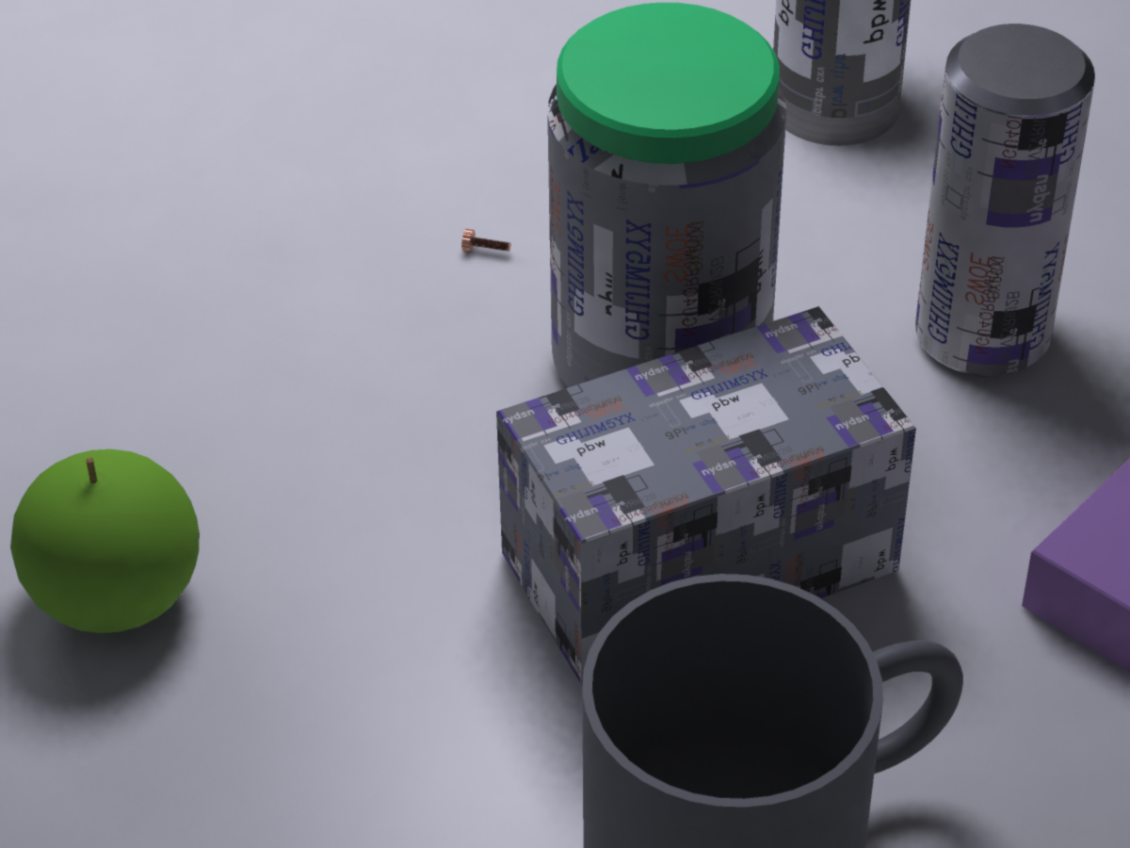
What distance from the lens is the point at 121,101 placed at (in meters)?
1.118

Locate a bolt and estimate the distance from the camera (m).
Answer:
(481,242), 1.039 m

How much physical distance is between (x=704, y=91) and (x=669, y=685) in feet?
0.681

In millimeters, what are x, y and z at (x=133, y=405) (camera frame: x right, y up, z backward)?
(-166, 7, -981)

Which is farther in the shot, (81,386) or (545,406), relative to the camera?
(81,386)

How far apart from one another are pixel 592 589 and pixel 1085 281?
292mm

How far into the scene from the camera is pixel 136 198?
3.511 feet

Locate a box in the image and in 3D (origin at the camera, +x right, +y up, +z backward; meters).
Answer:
[704,476], at (0.047, -0.017, -0.849)

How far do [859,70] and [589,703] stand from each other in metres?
0.391

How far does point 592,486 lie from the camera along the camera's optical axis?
2.775 ft

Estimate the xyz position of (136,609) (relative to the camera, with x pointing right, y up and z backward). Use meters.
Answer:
(-0.147, -0.063, -0.871)

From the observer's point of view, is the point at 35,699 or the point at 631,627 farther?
the point at 35,699

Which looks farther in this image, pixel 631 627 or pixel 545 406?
pixel 545 406

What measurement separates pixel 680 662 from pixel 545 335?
21.4 centimetres

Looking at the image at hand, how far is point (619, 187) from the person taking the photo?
887 millimetres

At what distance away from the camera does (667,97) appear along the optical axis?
2.900ft

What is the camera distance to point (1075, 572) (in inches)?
34.45

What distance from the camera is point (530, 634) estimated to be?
897 millimetres

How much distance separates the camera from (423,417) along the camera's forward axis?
97.5cm
